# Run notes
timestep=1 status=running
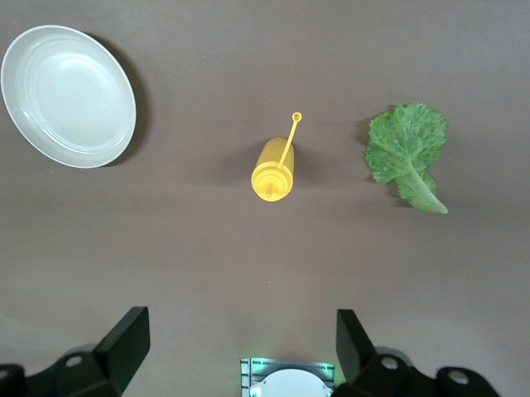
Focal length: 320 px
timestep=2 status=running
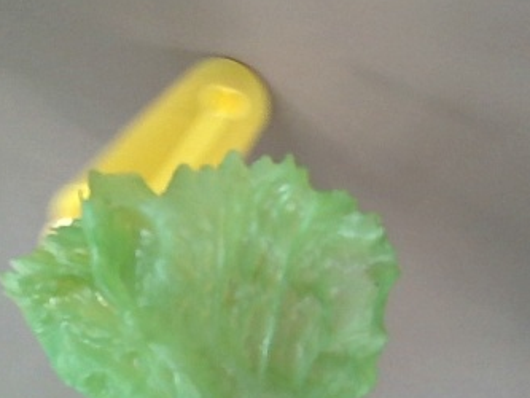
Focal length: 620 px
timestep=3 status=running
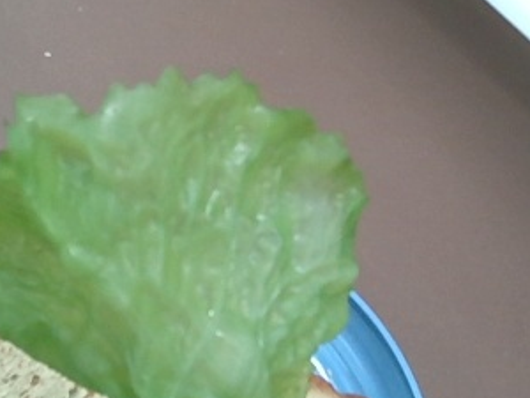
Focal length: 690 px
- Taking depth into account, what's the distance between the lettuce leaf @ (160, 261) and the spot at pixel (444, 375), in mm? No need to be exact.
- about 209 millimeters
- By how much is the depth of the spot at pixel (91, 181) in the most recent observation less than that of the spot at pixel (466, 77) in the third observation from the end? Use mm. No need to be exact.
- 293 millimeters
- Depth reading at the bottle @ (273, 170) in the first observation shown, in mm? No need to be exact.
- about 348 millimeters
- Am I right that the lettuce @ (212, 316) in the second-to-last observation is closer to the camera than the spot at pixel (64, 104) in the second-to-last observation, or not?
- yes
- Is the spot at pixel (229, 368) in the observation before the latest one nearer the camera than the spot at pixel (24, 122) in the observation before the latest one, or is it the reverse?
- the spot at pixel (229, 368) in the observation before the latest one
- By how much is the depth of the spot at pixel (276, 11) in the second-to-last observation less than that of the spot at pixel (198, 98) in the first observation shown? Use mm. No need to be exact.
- 160 millimeters
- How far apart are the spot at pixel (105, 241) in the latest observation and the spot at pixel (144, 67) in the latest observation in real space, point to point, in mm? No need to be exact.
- about 250 millimeters
